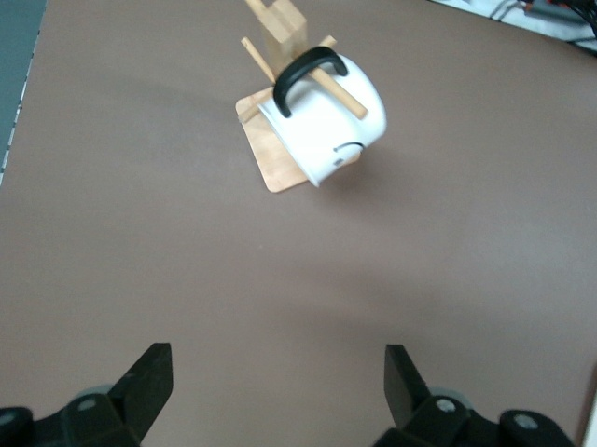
Find the depth of the cup.
29.7 centimeters
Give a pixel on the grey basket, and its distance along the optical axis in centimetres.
The camera can't see the grey basket from here.
Work out how far the spot at (99, 144) is from the camera's viewpoint.
60.4 centimeters
Quick one: depth of the spot at (451, 305)?
59.4 centimeters
